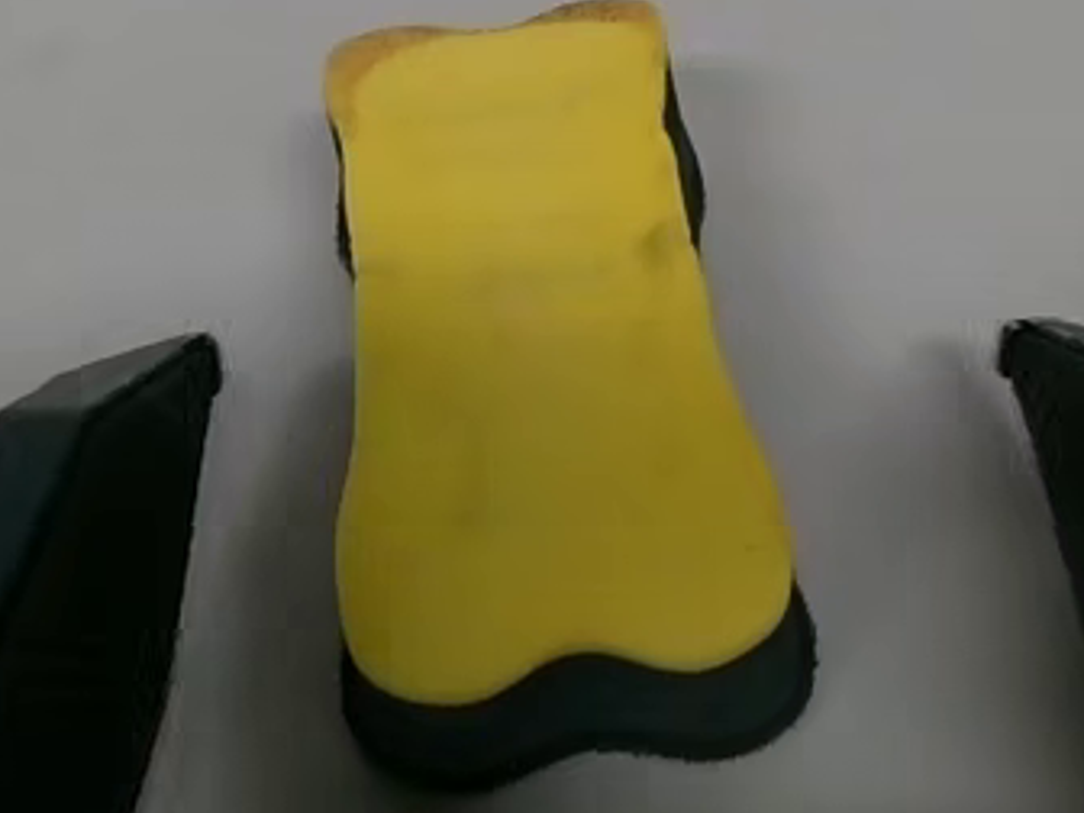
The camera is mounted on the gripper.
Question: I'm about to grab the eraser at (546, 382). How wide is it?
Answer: 2.8 cm

